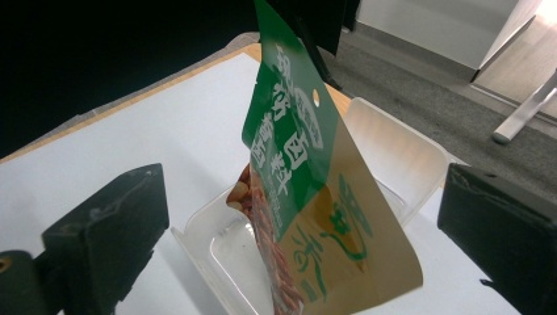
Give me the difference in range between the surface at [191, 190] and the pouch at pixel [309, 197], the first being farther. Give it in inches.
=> 7.8 inches.
